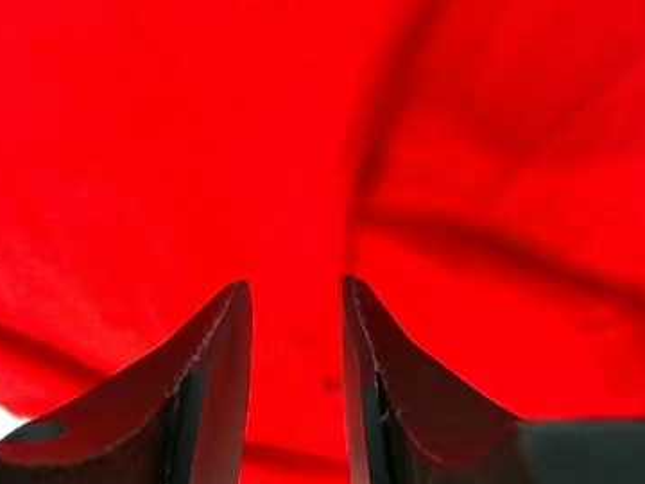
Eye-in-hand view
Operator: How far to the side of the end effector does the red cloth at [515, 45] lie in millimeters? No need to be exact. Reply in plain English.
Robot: I need to move sideways to line up with the red cloth at [515, 45], and the move is 45 millimetres right.
